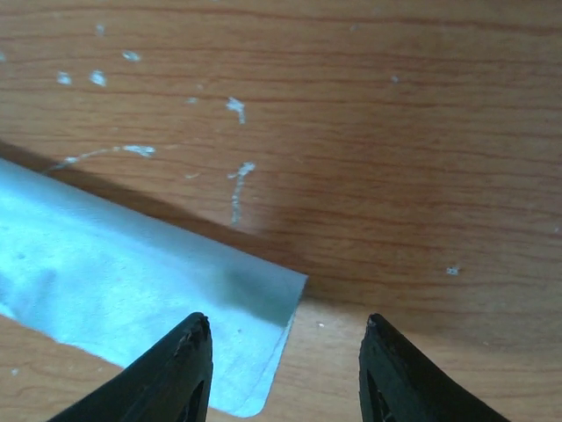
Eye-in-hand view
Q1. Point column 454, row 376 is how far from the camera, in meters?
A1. 0.102m

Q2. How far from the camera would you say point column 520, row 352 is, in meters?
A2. 0.095m

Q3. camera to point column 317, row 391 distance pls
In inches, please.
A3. 4.5in

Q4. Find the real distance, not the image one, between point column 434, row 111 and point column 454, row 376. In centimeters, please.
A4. 7.7cm

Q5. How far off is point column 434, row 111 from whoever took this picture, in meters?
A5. 0.085m

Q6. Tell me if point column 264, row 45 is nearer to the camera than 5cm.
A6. no

